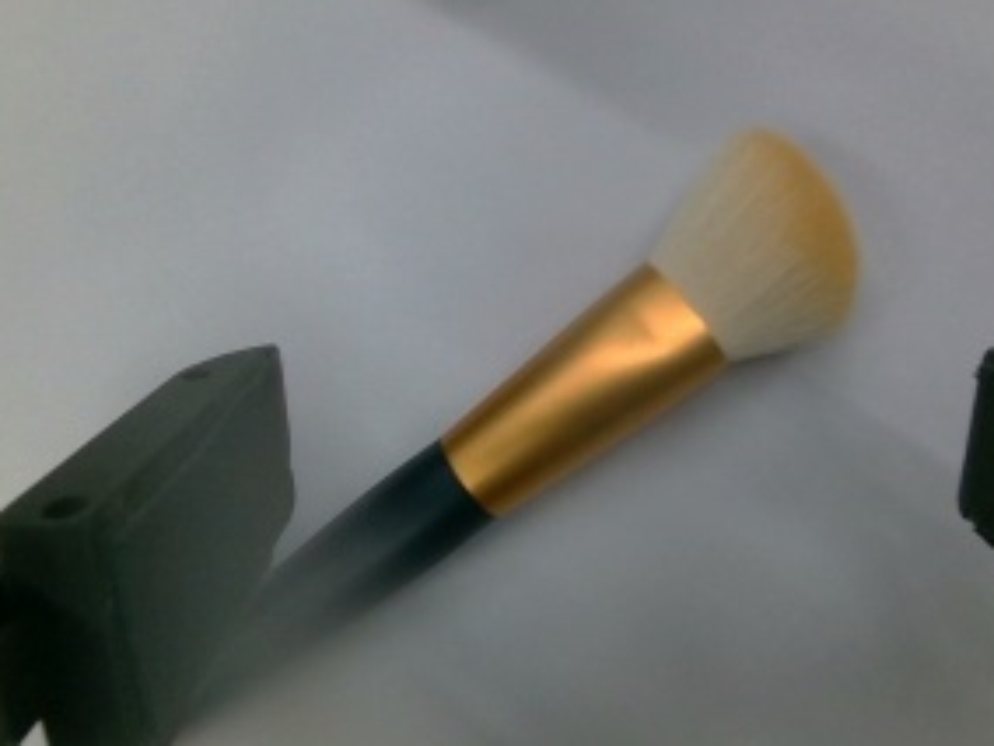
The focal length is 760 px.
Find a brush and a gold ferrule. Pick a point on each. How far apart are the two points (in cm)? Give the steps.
Brush: pixel (740, 292), depth: about 11.7 cm
Gold ferrule: pixel (624, 362), depth: about 12.0 cm
Offset across the image: about 2.0 cm
Depth offset = 12.0 - 11.7 = 0.3 cm
Total distance = sqrt(offset across the image^2 + depth offset^2) = sqrt(2.0^2 + 0.3^2) = 2.0 cm
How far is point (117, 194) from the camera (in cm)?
15.8
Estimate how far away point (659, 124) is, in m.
0.14
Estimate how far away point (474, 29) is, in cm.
15.2
